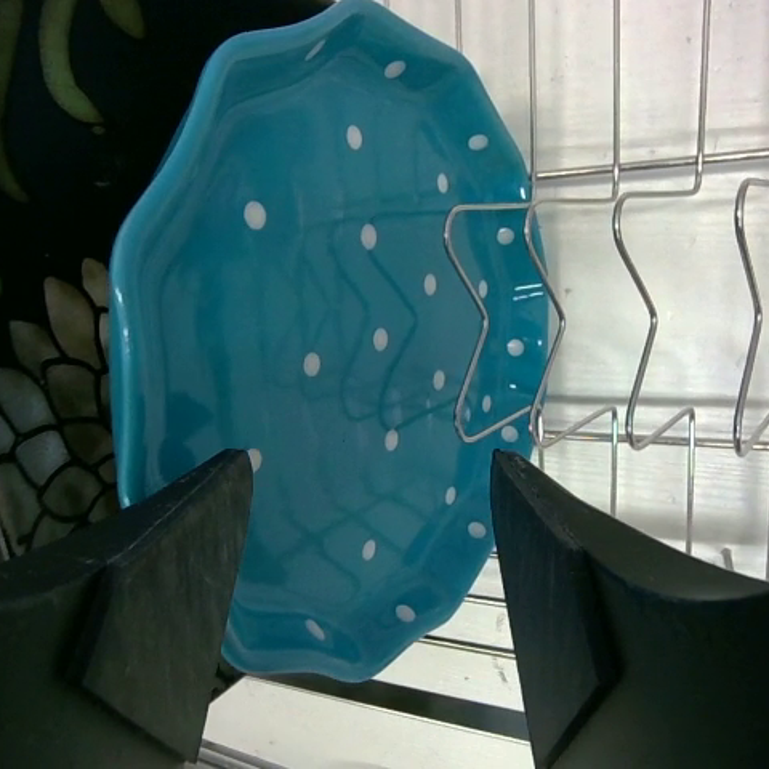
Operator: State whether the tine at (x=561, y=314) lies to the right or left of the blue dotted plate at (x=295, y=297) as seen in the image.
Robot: Right.
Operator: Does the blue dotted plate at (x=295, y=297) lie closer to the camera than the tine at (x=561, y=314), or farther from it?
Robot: Closer.
